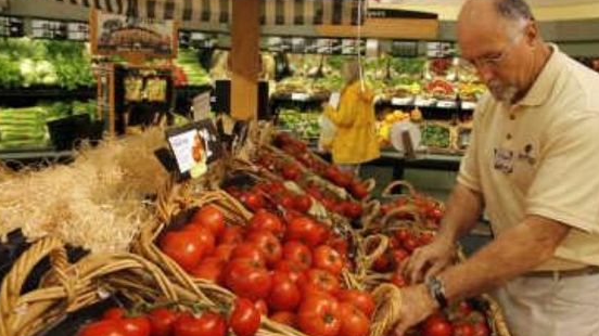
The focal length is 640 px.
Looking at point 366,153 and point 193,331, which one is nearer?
point 193,331

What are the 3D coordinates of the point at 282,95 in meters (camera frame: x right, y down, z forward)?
(-0.21, -0.91, 8.13)

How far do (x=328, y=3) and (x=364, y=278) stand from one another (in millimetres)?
2863

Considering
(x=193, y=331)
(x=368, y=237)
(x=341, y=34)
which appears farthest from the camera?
(x=341, y=34)

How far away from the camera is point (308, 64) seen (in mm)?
8669

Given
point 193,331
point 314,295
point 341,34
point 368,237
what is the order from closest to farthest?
point 193,331 < point 314,295 < point 368,237 < point 341,34

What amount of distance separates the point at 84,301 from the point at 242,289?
1.31ft

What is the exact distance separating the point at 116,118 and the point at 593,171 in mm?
4502

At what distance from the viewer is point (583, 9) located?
7742mm

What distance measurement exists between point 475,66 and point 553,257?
680 millimetres

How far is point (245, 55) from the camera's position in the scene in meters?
3.98

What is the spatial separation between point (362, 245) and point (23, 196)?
1.28m

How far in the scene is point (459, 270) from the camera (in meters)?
1.97

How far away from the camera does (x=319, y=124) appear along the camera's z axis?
823 centimetres

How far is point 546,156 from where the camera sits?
198 centimetres

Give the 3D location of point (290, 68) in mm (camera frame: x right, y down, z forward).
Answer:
(-122, -1326, 8619)

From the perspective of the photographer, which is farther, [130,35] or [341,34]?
[341,34]

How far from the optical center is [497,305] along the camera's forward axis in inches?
88.2

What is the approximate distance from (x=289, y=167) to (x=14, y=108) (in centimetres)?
417

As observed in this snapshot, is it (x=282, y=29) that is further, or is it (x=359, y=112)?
(x=282, y=29)

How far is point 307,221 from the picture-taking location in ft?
7.25

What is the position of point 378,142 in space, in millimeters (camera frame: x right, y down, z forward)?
(901, -292, 7349)

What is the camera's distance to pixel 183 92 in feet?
25.4
